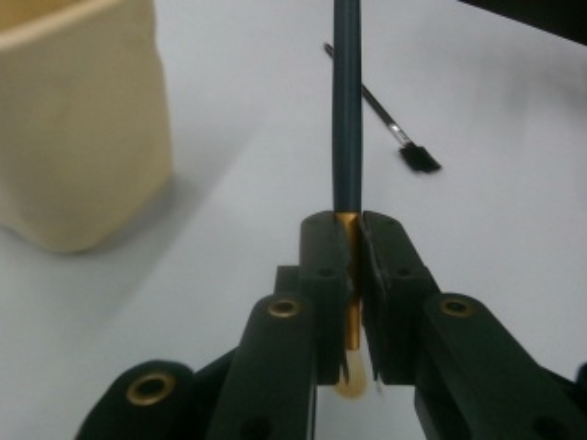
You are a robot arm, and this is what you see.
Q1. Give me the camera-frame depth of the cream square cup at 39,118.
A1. Approximately 5 inches

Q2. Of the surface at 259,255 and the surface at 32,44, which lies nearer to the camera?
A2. The surface at 32,44

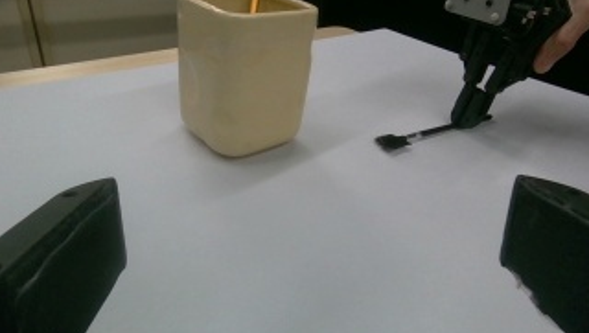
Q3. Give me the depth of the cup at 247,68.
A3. Approximately 10 inches

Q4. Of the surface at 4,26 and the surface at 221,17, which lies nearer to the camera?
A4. The surface at 221,17

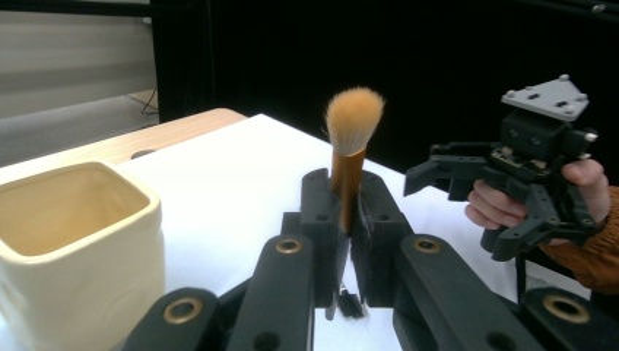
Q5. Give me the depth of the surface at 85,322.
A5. Approximately 7 inches

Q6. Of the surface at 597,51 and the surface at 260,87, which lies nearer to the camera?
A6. The surface at 597,51

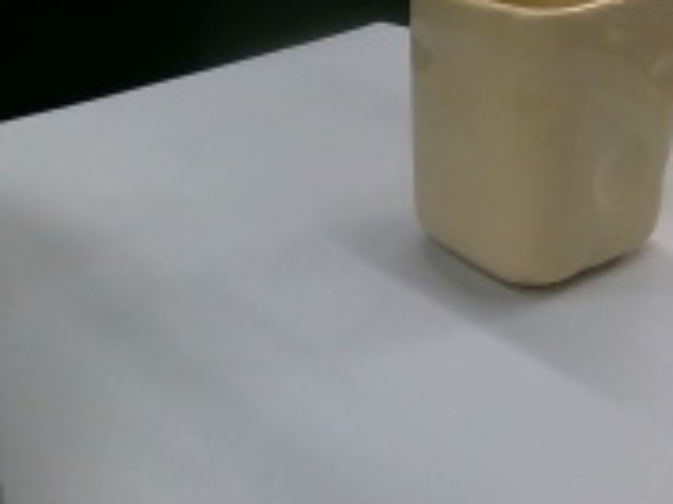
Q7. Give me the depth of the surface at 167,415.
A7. Approximately 11 inches

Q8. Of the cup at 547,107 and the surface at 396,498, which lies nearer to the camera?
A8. The surface at 396,498

